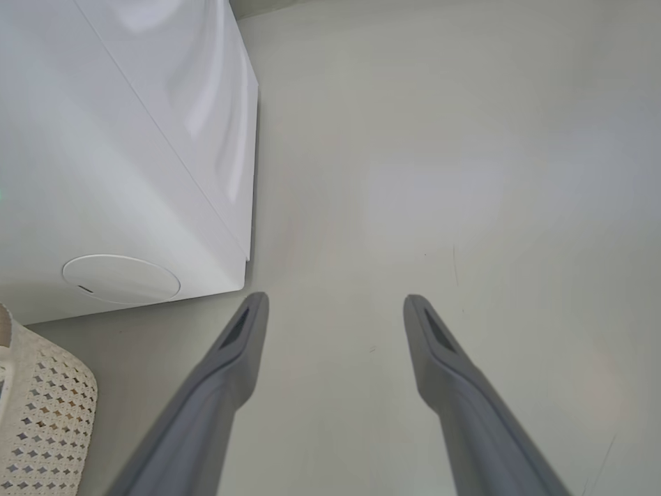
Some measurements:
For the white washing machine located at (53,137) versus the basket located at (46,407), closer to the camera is the white washing machine.
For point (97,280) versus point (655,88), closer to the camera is point (97,280).
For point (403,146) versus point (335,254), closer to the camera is point (335,254).
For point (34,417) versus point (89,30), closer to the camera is point (89,30).
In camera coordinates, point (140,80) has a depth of 24.0 centimetres.
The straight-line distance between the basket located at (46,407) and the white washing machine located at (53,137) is 24.2 centimetres.
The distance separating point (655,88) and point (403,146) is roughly 34.4 centimetres.
